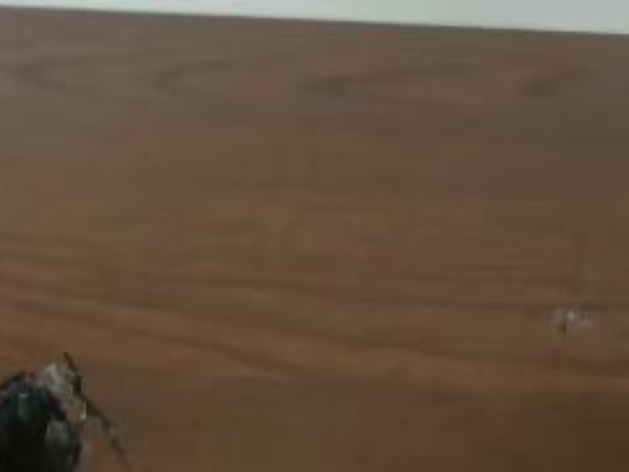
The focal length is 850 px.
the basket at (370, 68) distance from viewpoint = can't see any basket
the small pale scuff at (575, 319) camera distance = 13.7 in
